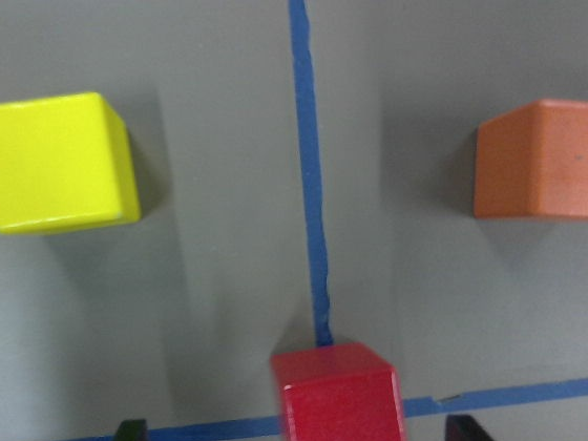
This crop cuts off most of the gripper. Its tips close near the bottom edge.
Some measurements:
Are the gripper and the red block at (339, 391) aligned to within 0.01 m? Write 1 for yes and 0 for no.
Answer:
0
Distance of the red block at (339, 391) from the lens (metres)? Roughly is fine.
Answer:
0.20 m from the camera.
